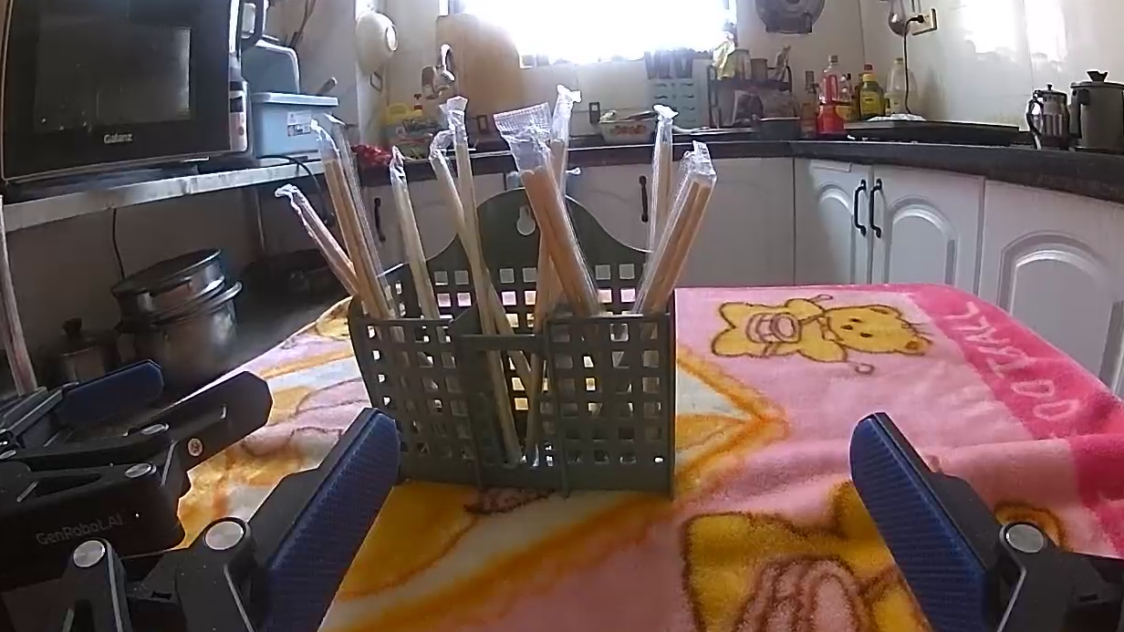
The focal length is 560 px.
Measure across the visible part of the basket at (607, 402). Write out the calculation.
Physical span ~ 17.4 cm
Edge pixels: (510, 487), (513, 191)
Span in the image = sqrt((513 - 510)**2 + (487 - 191)**2) = 296 px
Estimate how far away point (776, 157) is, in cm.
154.3
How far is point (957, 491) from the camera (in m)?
0.079
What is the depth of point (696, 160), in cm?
23.0
